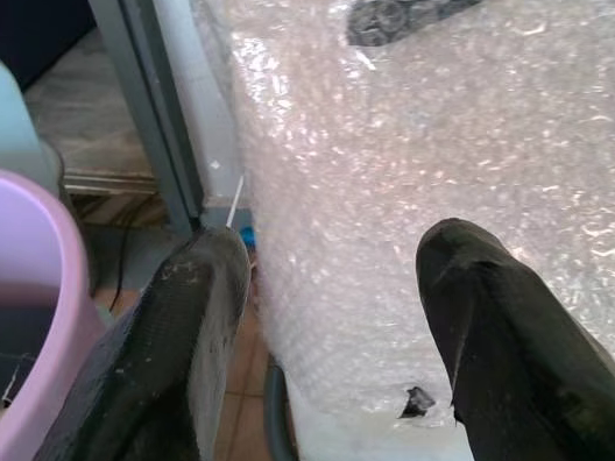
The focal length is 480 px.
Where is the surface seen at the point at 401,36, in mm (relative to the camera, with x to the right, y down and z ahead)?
(35, -72, 173)

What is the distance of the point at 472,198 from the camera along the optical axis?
8.11 inches

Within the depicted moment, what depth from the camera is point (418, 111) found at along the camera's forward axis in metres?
0.19

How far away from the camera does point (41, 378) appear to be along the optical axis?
0.26 metres

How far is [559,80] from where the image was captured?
170 mm

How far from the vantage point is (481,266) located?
0.252 feet

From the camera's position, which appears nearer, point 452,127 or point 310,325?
point 452,127

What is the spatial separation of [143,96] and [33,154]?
39.0 centimetres

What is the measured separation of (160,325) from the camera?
0.06 metres

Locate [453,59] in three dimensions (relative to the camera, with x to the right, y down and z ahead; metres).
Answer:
(0.054, -0.063, 0.174)

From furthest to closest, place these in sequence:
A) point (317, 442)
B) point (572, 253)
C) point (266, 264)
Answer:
point (317, 442), point (266, 264), point (572, 253)

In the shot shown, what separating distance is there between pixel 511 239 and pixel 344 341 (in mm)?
123

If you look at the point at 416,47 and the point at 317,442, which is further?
the point at 317,442

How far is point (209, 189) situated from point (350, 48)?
0.88 metres

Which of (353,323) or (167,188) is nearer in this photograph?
(353,323)

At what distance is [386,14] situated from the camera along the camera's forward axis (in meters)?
0.17

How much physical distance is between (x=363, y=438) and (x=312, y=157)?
0.41 m

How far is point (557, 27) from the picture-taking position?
0.16 metres

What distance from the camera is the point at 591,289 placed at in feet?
0.70

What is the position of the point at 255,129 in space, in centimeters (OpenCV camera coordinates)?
(-2.5, -4.9, 23.1)

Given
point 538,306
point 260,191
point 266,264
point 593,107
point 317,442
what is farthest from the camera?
point 317,442

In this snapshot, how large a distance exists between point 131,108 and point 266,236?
69.1cm

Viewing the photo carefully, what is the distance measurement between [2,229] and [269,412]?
1.865 ft
